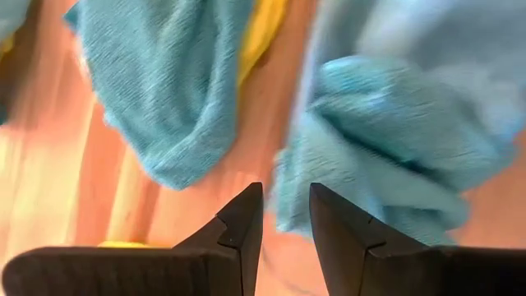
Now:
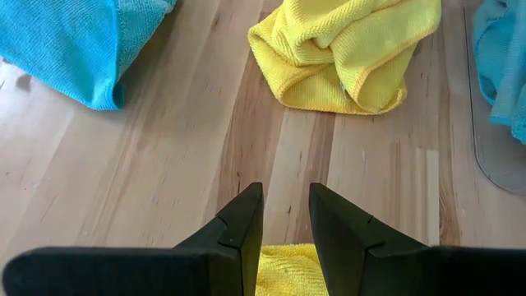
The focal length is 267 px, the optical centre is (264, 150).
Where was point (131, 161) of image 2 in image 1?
[17, 171]
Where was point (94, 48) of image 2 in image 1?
out of view
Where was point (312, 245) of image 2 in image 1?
[141, 245]
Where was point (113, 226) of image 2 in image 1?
[12, 219]
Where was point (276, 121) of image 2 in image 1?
[122, 139]
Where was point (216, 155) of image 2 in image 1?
[76, 169]
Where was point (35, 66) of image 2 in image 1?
out of view
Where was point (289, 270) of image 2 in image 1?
hidden
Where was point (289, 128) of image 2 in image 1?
[132, 147]
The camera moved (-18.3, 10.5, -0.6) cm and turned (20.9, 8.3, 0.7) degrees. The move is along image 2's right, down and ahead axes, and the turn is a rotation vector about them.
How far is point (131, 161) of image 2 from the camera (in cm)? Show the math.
In image 1: (17, 171)
Lens distortion: small
Without the rotation = (17, 171) rotated by (-20.9, -8.3, -0.7) degrees = (-104, 296)
Shift in x = -104 - 131 = -235 px
Pixels from centre = -104 - 264 = -368 px
Depth = (focal length · move right - pixels from centre · move ahead) / shift = (267 · (-18.3) - (-368) · (-0.6)) / (-235) = (-4886.1 - 220.8) / (-235) = -5106.9 / (-235) = 21.7 cm
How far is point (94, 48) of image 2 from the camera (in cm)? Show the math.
In image 1: out of view, so can't triangulate
Estimated depth ≈ 21.2 cm
